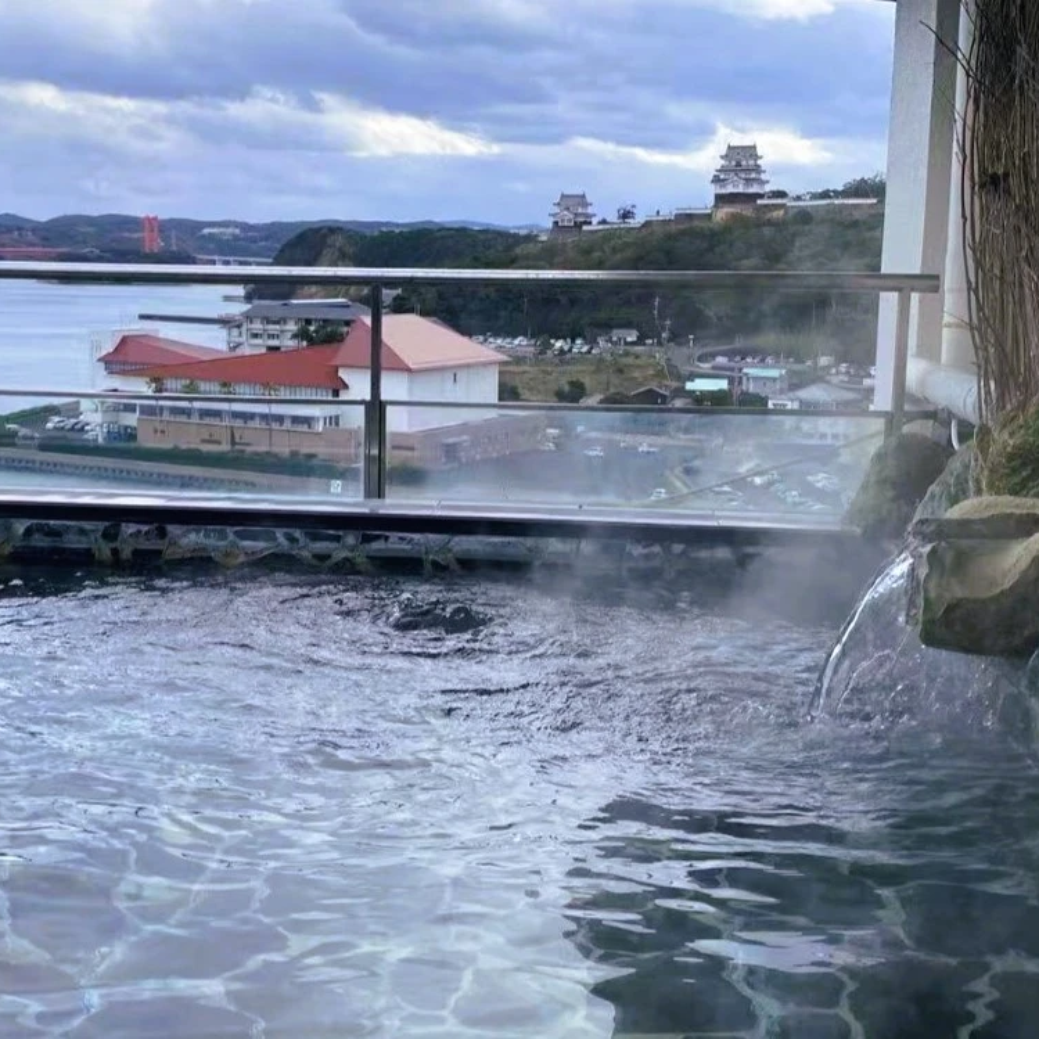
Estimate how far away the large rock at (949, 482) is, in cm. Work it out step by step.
Opposite edges: (970, 442), (913, 522)
Actual size ≈ 26.8 cm
Size in the image = √((970 − 913)² + (522 − 442)²) = 98 px
Focal length ≈ 1580 px
Depth = focal length × actual size ÷ size in the image = 1580 × 26.8 ÷ 98 = 432.1 cm
